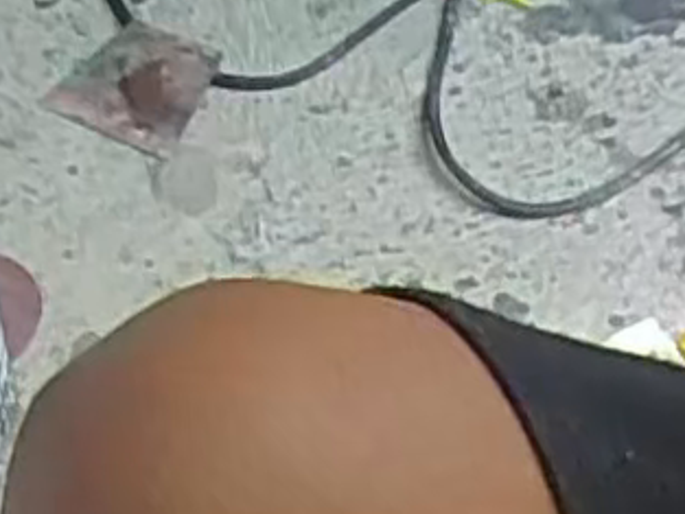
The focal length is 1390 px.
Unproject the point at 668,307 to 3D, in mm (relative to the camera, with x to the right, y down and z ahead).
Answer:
(189, 30, 834)

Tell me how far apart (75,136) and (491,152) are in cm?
26.6

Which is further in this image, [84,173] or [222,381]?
[84,173]

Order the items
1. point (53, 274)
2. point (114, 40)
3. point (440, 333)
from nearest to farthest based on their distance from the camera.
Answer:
point (440, 333) < point (53, 274) < point (114, 40)

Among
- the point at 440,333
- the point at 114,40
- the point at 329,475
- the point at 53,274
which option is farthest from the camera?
the point at 114,40

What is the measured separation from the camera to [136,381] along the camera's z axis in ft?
0.900

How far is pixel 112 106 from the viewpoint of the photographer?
0.909 m

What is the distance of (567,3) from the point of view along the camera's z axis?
3.248ft

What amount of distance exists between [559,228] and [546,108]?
0.106 m

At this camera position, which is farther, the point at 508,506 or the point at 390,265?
the point at 390,265

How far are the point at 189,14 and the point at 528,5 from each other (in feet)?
0.790

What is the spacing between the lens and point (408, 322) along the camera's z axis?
29.6cm

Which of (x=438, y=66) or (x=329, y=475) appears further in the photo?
(x=438, y=66)

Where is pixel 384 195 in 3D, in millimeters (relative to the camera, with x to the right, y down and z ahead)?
(26, -38, 877)

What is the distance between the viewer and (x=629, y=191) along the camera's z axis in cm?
88.4

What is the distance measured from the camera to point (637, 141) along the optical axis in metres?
0.912

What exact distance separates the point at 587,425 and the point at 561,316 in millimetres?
541

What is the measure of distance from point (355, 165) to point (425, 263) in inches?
3.47

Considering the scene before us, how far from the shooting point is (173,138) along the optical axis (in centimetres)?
88.2

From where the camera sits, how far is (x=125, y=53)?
929 mm

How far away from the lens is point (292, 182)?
2.870 feet

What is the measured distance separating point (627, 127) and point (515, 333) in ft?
2.064

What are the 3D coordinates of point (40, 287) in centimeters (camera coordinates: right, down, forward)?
(-17.9, 1.8, 81.6)
